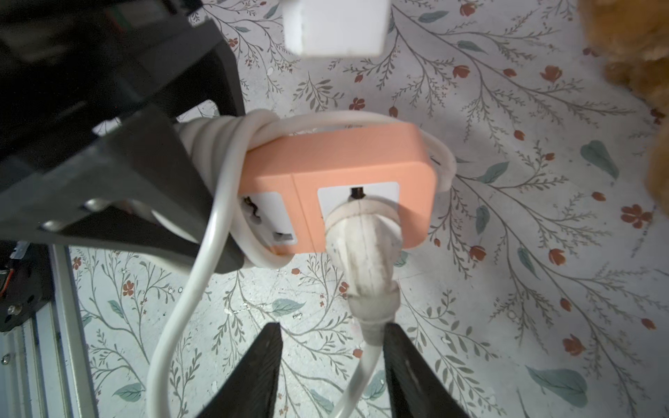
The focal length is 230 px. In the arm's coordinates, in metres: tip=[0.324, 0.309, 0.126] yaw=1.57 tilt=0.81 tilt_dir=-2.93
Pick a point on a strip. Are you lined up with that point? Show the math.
Strip: pixel (344, 159)
Spot straight below the gripper: (362, 313)
Gap right in the picture ≈ 0.009 m (as if seen from straight overhead; perspective puts the point's pixel left of the landing spot)
Gap up in the picture ≈ 0.063 m
Picture right, in the arm's axes = (cos(yaw), sin(yaw)) = (cos(1.57), sin(1.57)) = (0.001, 1.000)
Picture up, in the arm's axes = (-sin(yaw), cos(yaw)) = (-1.000, 0.001)
Move = gap right × picture right + gap up × picture up = 0.009 × (0.001, 1.000) + 0.063 × (-1.000, 0.001) = (-0.063, 0.009) m
Goal = tip + move = (0.324, 0.309) + (-0.063, 0.009) = (0.261, 0.318) m
Distance to move = √((-0.063)² + 0.009²) = 0.064 m
Lined up (within 0.02 m)? 0.064 ≥ 0.02, so no
